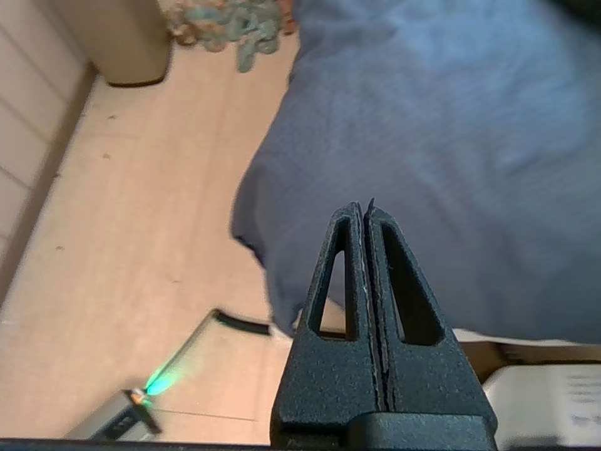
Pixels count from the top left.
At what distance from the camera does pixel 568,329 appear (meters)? Approx. 0.393 m
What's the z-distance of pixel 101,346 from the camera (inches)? Approx. 37.4 in
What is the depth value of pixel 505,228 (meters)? Approx. 0.343 m
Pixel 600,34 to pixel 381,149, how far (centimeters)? Approx. 24.5 cm
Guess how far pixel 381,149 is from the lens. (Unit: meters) Approx. 0.350 m
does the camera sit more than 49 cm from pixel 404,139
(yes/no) No
